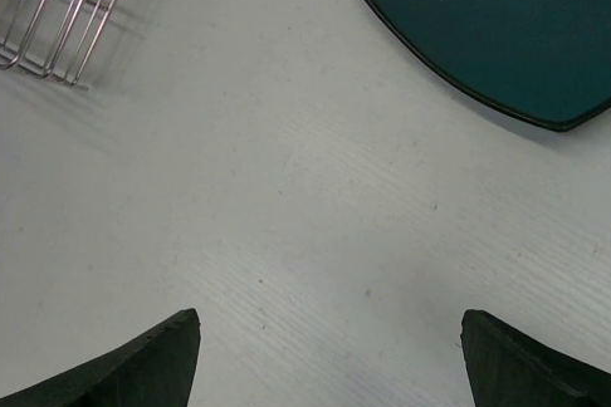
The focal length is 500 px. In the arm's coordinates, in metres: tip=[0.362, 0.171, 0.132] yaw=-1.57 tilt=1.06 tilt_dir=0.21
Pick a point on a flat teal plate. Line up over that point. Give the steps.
Flat teal plate: pixel (555, 16)
Spot straight below the gripper: (419, 328)
Offset right in the image: about 0.083 m
Offset up in the image: about 0.154 m
Image right, in the arm's axes = (cos(yaw), sin(yaw)) = (cos(-1.57), sin(-1.57)) = (0.001, -1.000)
Image up, in the arm's axes = (-sin(yaw), cos(yaw)) = (1.000, 0.001)
Move = offset right * image right + offset up * image up = 0.083 * (0.001, -1.000) + 0.154 * (1.000, 0.001) = (0.154, -0.083) m
New position = tip + move = (0.362, 0.171) + (0.154, -0.083) = (0.516, 0.088) m
Distance to move = sqrt(0.154^2 + (-0.083)^2) = 0.175 m
Already lined up (within 0.02 m)? 0.175 >= 0.02, so no
